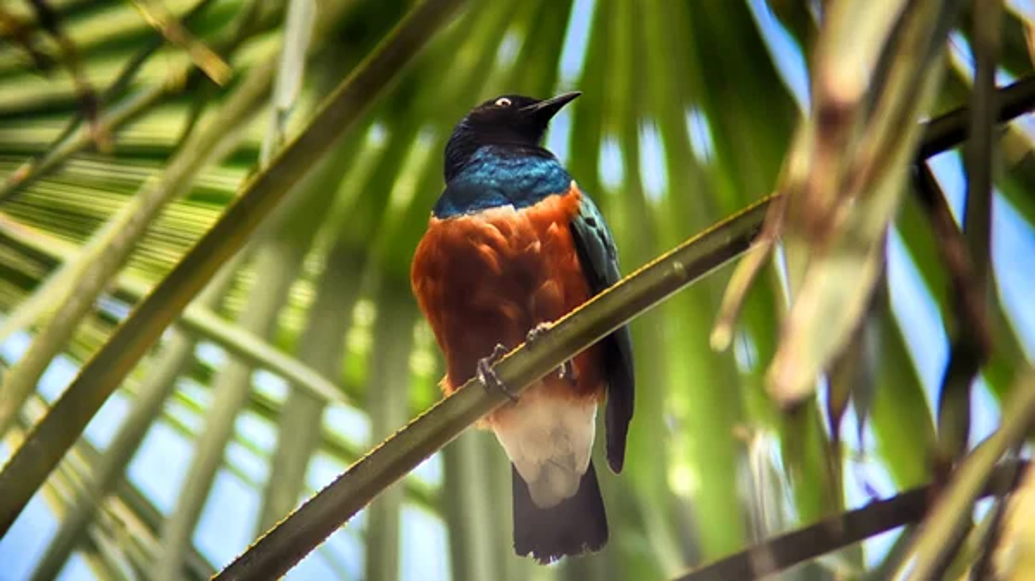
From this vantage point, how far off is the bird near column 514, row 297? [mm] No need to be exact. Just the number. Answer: 702
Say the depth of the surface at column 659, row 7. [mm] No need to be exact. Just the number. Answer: 691
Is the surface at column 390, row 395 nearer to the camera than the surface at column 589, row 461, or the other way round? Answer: surface at column 390, row 395
